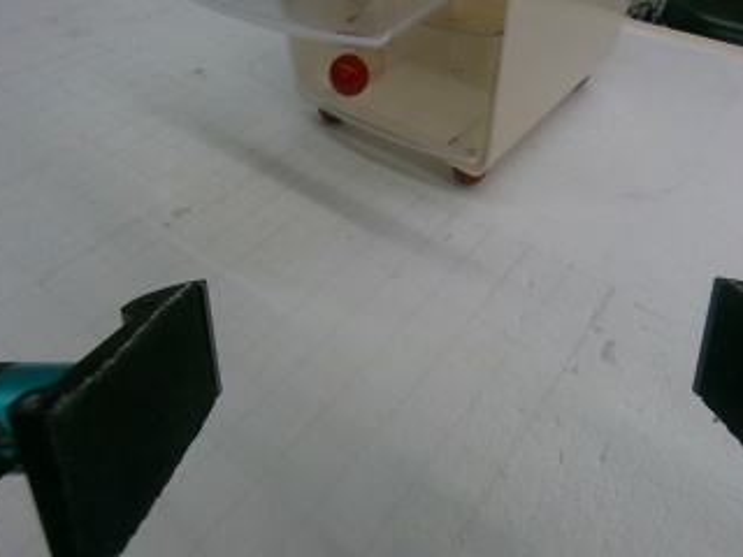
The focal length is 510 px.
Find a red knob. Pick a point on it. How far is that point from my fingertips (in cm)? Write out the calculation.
Where the fingertips would meet: pixel (440, 307), depth ~ 11.2 cm
Red knob: pixel (349, 68), depth ~ 21.3 cm
Forward = object depth - fingertip depth = 21.3 - 11.2 = 10.1 cm
Right of the fingertips ~ -3.1 cm
Down from the fingertips ~ -9.5 cm
Total distance = sqrt(forward**2 + right**2 + down**2) = sqrt(10.1**2 + (-3.1)**2 + (-9.5)**2) = 14.2 cm
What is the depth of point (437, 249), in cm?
22.2
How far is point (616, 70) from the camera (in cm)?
33.2
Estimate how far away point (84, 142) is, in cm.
28.0
